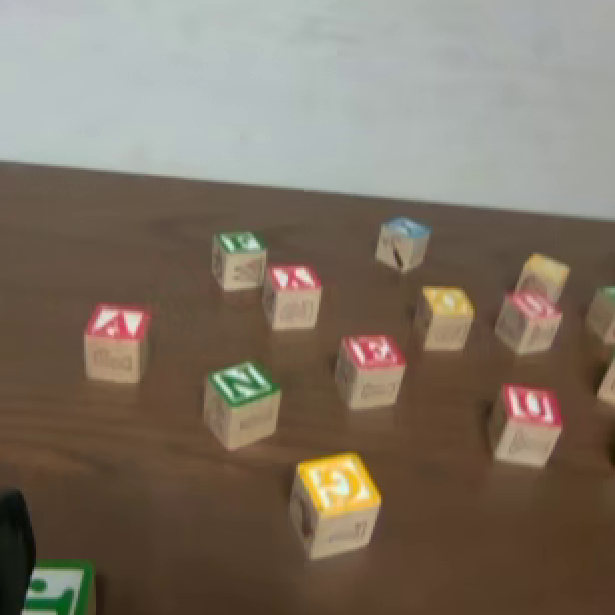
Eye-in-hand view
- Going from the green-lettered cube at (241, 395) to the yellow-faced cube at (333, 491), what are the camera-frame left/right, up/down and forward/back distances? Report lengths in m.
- 0.047 m right; 0.036 m down; 0.042 m back
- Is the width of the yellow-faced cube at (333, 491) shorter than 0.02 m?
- no
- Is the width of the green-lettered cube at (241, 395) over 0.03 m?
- yes
